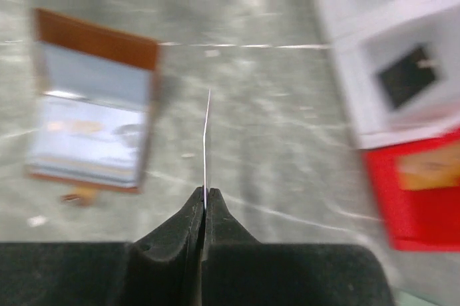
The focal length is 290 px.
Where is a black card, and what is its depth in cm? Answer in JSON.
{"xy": [406, 78], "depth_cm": 34.9}
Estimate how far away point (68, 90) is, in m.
0.262
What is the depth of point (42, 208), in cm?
27.9
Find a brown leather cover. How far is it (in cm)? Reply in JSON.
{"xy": [64, 31], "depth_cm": 22.3}
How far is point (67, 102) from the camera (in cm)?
26.3
